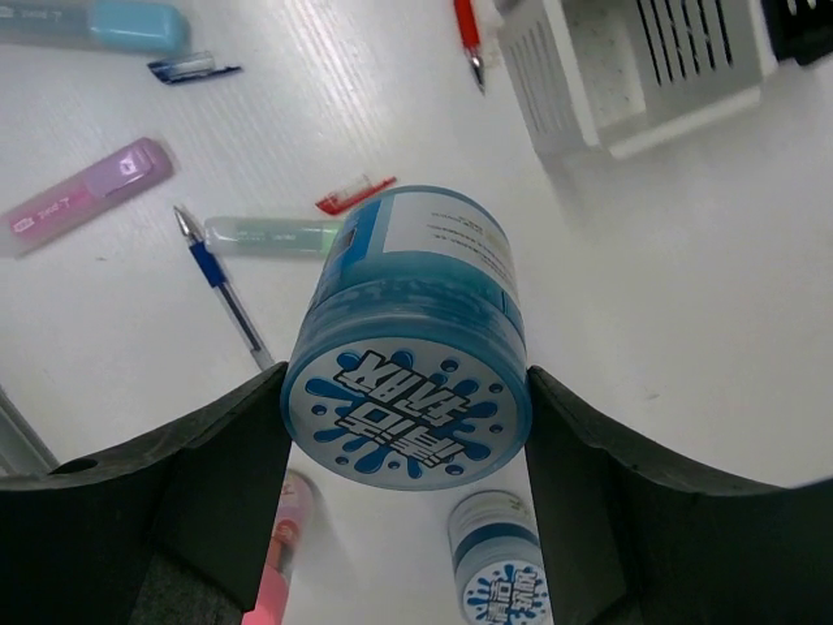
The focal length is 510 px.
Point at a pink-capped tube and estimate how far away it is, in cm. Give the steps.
Position in the image: (139, 166)
Edges: (69, 179), (90, 217)
Size in the image = sqrt((90 - 69)**2 + (217 - 179)**2) = 43 px
Physical size ~ 2.4 cm
Distance from the camera = focal length * physical size / size in the image = 510 * 2.4 / 43 = 28.5 cm
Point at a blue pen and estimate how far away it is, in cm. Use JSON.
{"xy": [212, 272], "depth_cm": 31.9}
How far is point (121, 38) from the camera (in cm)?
27.4
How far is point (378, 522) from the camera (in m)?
0.384
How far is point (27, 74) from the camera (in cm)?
28.9
